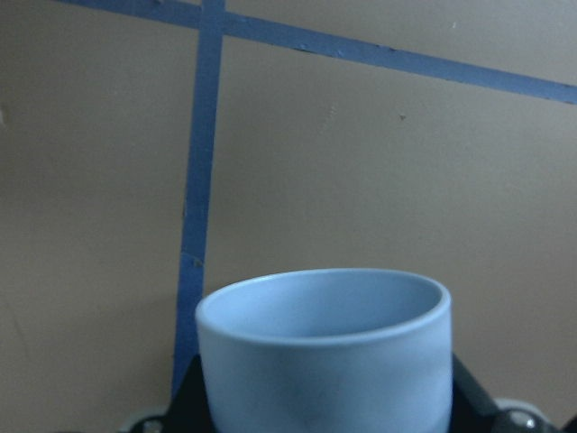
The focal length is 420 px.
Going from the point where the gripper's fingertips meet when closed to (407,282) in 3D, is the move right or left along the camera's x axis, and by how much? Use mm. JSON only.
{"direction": "right", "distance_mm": 40}

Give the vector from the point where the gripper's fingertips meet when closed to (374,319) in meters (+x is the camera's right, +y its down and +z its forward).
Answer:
(0.021, -0.018, 0.005)

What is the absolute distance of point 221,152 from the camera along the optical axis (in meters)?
0.17

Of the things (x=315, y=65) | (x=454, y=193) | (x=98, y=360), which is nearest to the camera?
(x=98, y=360)

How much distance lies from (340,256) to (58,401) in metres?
0.13

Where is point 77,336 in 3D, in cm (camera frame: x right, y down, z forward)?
(-8.1, 4.5, 15.9)

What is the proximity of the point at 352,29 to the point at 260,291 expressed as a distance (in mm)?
125

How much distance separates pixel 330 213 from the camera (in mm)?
188

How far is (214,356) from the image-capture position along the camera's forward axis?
0.393 ft

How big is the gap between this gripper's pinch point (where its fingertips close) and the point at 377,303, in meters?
0.03

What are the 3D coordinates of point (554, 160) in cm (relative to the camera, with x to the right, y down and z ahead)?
(14.3, -3.1, 22.4)

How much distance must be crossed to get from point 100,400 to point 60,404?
14 mm

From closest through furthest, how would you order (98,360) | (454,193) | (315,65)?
(98,360) < (315,65) < (454,193)

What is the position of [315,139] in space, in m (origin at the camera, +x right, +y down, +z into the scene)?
(0.011, -0.035, 0.186)

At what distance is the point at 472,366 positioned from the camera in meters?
0.21

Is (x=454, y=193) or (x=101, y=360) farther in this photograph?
(x=454, y=193)

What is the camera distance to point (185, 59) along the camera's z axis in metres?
0.17

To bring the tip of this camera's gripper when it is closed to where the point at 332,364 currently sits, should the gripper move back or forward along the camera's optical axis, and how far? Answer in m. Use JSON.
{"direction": "back", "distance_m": 0.056}

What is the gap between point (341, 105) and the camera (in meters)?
0.19

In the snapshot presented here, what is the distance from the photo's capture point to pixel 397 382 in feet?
0.37

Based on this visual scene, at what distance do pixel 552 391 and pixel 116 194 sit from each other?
24.2cm

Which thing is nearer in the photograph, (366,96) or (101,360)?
(101,360)

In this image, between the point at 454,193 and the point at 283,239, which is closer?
the point at 283,239

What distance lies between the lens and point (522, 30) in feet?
0.71

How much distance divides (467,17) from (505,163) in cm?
7.6

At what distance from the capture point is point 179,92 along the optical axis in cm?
16.9

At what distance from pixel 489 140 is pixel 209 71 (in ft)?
0.46
